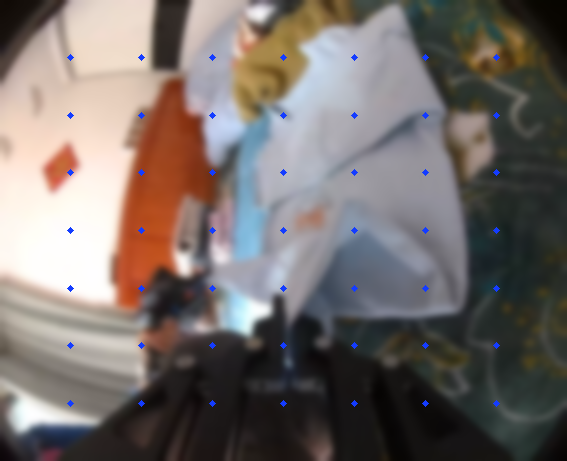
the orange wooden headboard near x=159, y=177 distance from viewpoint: 112 cm
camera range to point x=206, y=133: 76 cm
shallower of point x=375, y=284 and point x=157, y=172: point x=375, y=284
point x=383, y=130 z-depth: 13 cm
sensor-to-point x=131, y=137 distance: 118 cm
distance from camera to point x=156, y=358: 27 cm
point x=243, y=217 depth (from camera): 61 cm
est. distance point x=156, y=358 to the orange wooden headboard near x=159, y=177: 117 cm
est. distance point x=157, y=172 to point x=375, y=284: 137 cm
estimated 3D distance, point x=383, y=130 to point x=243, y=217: 51 cm
